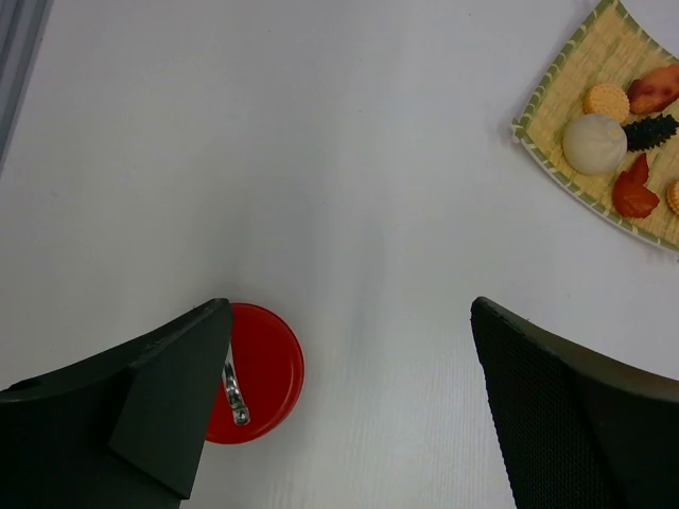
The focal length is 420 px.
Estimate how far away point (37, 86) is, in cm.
36.0
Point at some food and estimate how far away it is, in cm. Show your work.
Location: (651, 92)
Opposite edges: (650, 73), (661, 110)
Size in the image = sqrt((661 - 650)**2 + (110 - 73)**2) = 39 px
Real size ~ 4.1 cm
Distance = focal length * real size / size in the image = 420 * 4.1 / 39 = 44.2 cm
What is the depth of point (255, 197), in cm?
36.7
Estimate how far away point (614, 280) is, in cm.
39.9
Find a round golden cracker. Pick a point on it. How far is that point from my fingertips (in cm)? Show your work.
Where the fingertips would meet: at (347, 308), depth ~ 14.9 cm
Round golden cracker: at (607, 100), depth ~ 41.8 cm
Ahead = object depth - fingertip depth = 41.8 - 14.9 = 26.9 cm
Right of the fingertips ~ 26.7 cm
Down from the fingertips ~ -17.7 cm
Total distance = sqrt(ahead**2 + right**2 + down**2) = sqrt(26.9**2 + 26.7**2 + (-17.7)**2) = 41.8 cm
